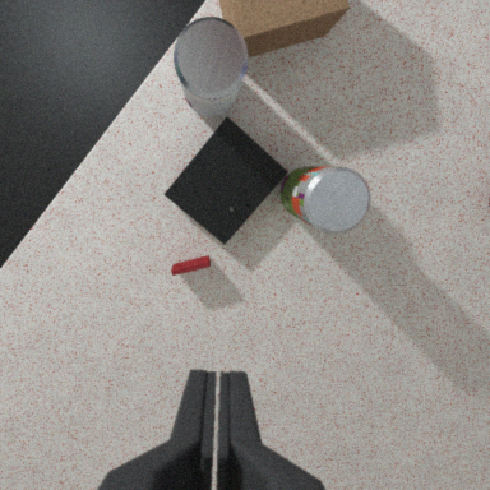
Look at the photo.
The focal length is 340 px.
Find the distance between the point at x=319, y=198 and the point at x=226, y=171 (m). 0.132 m
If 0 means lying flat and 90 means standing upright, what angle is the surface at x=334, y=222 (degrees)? 0 deg
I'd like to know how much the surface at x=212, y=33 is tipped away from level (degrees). 0 deg
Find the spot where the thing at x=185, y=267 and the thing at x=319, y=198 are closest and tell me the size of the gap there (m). 0.119 m
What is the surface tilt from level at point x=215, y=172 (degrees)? 0 deg
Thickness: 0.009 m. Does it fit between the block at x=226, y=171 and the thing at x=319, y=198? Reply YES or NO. NO
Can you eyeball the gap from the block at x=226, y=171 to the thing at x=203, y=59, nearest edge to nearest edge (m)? 0.007 m
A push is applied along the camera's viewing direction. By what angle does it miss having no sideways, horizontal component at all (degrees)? 14 deg
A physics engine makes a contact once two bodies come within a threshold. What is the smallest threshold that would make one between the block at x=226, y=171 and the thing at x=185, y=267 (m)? 0.028 m
